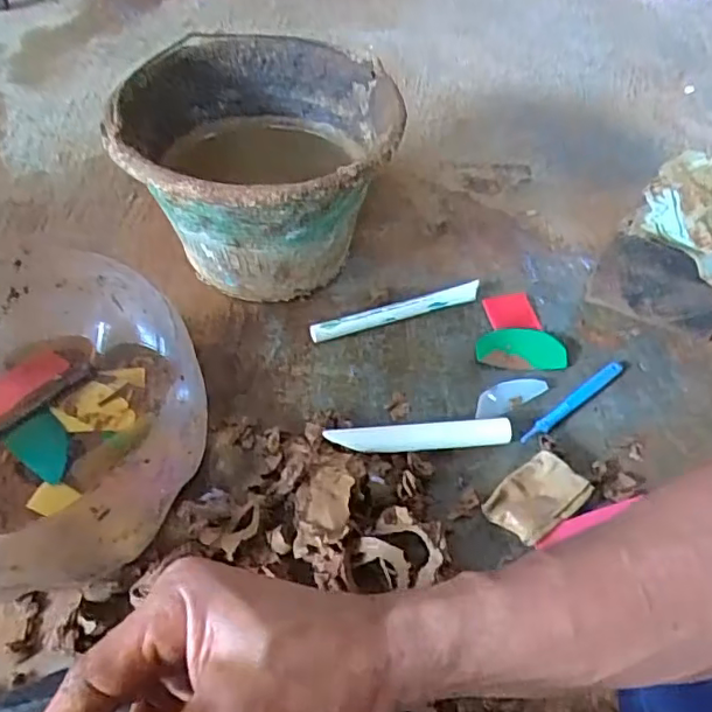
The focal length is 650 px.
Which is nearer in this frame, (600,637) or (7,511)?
(600,637)

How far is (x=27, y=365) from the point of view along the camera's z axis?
56.5 centimetres

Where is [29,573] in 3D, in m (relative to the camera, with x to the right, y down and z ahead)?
(-0.192, 0.128, 0.384)

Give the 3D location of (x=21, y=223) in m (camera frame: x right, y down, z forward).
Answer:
(-0.374, -0.148, 0.730)

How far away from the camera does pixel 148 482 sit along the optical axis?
40.5 centimetres

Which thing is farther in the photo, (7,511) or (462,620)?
(7,511)

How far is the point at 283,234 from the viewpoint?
1.815ft

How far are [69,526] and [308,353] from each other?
28.0cm

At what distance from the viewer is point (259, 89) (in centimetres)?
68.1

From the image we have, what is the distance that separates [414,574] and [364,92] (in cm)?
44.4

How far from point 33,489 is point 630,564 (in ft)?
1.36

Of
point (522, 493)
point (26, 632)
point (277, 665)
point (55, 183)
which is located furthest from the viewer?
point (55, 183)

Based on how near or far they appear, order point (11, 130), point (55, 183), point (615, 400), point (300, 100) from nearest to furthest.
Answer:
point (615, 400) < point (300, 100) < point (55, 183) < point (11, 130)

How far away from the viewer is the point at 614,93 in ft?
2.97

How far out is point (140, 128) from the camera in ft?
2.02

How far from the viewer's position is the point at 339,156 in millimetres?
699

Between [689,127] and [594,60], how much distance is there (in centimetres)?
19.7

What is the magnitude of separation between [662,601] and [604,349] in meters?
0.37

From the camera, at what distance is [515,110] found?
0.93 meters

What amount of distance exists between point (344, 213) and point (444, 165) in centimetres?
29.5

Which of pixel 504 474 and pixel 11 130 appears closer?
pixel 504 474

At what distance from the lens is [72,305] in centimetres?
55.1

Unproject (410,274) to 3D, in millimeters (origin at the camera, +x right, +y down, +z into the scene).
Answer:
(56, -84, 677)
